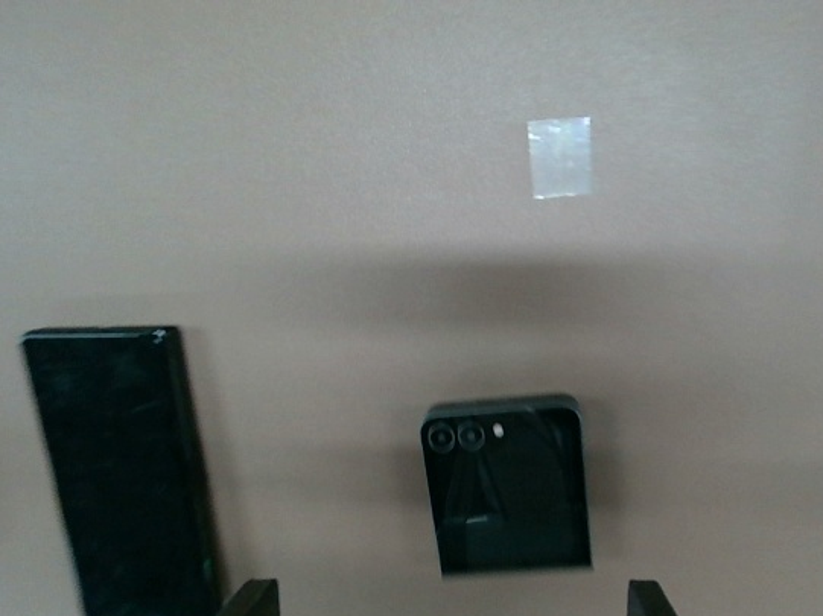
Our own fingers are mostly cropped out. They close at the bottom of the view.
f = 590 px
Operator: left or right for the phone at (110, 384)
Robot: Left.
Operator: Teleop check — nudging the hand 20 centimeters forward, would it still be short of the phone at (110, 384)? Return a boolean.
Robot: False
